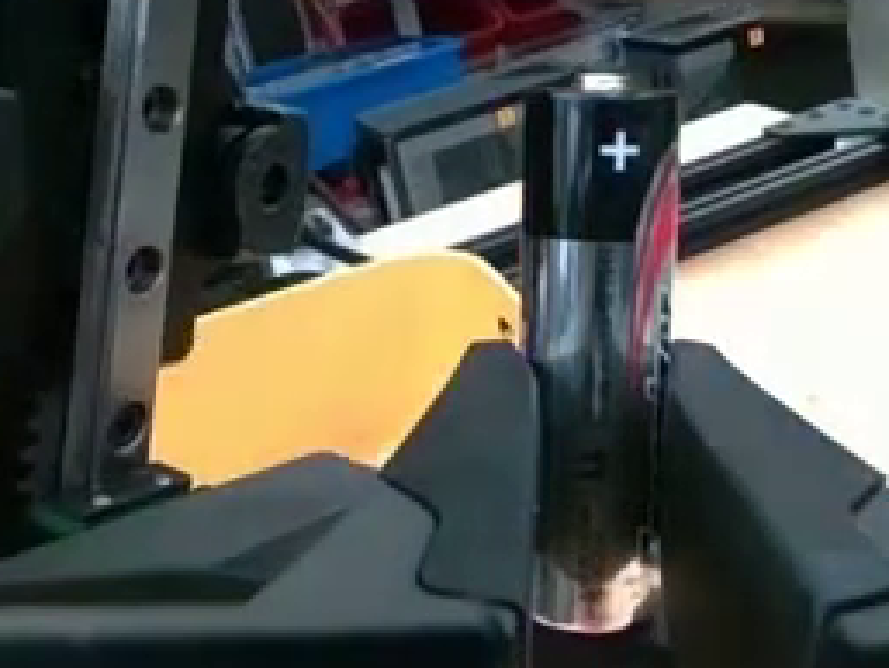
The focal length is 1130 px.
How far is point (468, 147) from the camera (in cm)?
219.4
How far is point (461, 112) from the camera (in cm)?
218.1
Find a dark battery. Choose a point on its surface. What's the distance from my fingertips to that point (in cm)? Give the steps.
Where the fingertips would meet: at (608, 381), depth ~ 10.9 cm
Dark battery: at (600, 323), depth ~ 9.7 cm
Ahead = object depth - fingertip depth = 9.7 - 10.9 = -1.2 cm
Right of the fingertips ~ -0.2 cm
Down from the fingertips ~ -0.7 cm
Distance = sqrt(ahead**2 + right**2 + down**2) = sqrt((-1.2)**2 + (-0.2)**2 + (-0.7)**2) = 1.4 cm
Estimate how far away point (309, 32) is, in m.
3.15
